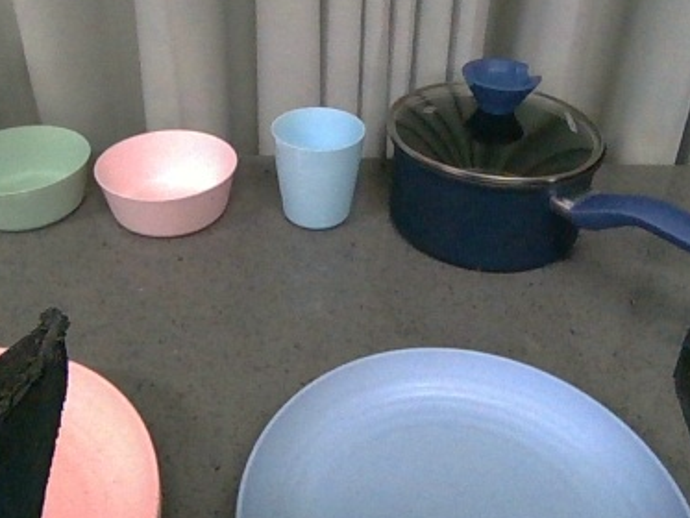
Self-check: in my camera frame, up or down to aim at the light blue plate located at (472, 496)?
Down
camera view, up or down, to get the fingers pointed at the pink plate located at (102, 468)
Down
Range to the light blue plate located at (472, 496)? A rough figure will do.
Approx. 39 cm
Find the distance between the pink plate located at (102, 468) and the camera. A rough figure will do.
Approx. 39 cm
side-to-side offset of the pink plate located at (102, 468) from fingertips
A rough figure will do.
Left by 12 cm
